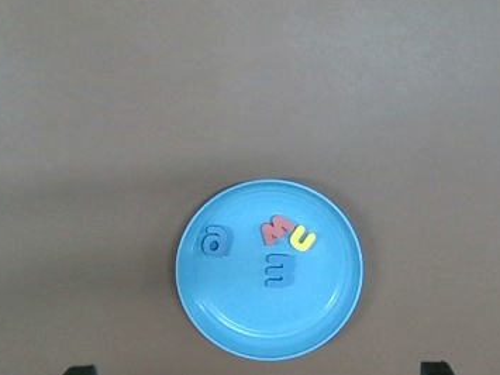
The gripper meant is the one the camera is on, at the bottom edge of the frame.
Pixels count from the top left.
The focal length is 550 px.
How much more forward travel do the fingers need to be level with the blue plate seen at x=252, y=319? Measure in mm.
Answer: 420mm
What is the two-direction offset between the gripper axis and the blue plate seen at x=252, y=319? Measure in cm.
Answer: 3cm to the left, then 15cm down
